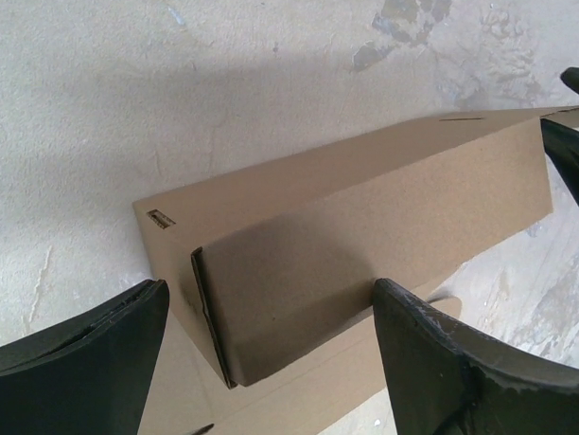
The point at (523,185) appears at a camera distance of 18.8 cm.
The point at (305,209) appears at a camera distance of 13.1 cm.
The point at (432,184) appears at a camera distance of 15.9 cm.
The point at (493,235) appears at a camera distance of 18.1 cm.
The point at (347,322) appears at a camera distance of 14.2 cm.
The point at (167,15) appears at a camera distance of 18.6 cm.
